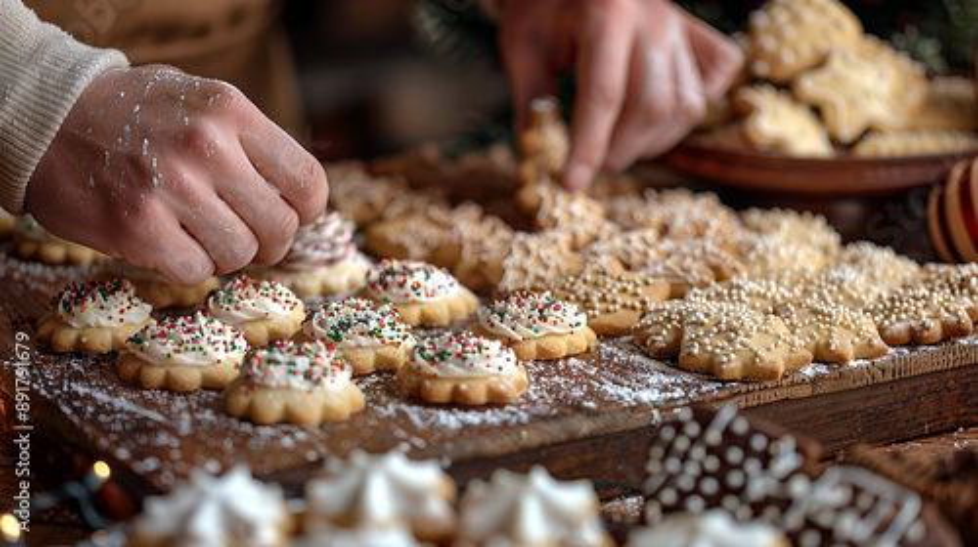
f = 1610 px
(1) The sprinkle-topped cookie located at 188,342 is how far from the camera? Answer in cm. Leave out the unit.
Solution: 55.8
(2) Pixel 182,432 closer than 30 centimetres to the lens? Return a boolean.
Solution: false
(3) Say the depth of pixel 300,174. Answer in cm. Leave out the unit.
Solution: 57.8
